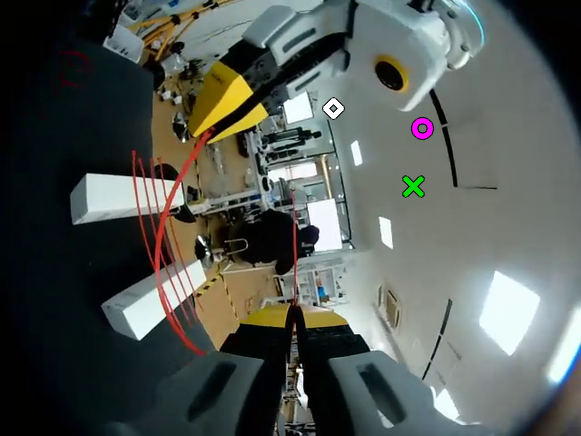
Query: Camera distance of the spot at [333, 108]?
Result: It's roughly 4.58 metres from the lens.
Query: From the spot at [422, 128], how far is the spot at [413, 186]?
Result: Roughly 0.85 metres.
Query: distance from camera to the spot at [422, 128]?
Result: Approximately 1.64 metres.
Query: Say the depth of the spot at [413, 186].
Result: Depth: 2.23 metres.
